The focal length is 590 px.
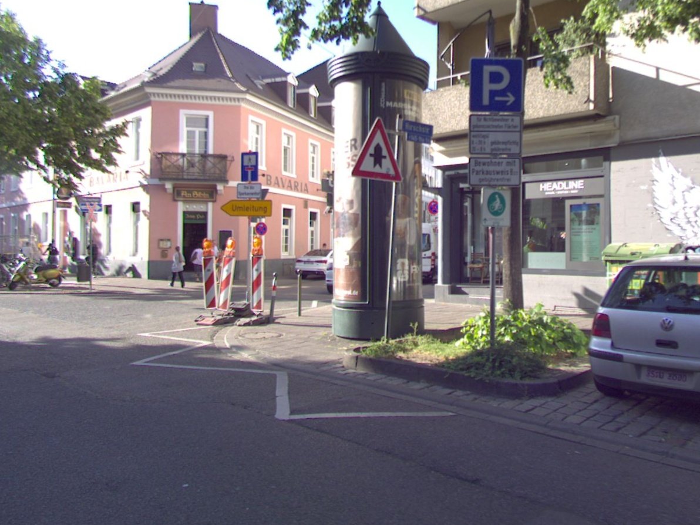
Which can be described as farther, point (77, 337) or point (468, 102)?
point (77, 337)

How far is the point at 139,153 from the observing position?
2798 cm

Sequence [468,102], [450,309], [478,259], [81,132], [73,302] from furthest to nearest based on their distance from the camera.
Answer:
1. [81,132]
2. [73,302]
3. [478,259]
4. [450,309]
5. [468,102]

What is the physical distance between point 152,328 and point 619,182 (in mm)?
9479

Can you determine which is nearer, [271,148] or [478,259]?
[478,259]

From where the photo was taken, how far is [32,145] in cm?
2482

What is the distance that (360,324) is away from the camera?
903 cm

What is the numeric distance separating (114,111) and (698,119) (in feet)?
86.7

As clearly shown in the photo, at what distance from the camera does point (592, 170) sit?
11.8 meters

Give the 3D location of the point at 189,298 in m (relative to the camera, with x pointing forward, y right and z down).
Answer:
(19.63, -5.13, 1.09)

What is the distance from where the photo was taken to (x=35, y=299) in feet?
64.8

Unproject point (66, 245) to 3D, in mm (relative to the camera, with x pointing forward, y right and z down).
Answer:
(33153, -15175, -960)

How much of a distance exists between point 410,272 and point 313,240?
25825 millimetres

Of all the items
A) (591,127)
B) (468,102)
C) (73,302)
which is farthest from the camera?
(73,302)

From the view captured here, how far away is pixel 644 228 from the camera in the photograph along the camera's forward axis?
1106 centimetres

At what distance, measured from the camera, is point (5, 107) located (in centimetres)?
2383

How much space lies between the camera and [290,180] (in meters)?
31.7

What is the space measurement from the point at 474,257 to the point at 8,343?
13.5 metres

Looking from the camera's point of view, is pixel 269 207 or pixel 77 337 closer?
pixel 77 337

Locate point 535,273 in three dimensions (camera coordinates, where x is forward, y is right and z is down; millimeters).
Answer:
(12794, 4162, 240)

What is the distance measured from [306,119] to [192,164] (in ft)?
32.9

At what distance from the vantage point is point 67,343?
949 centimetres

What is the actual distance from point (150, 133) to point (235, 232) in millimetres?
5644
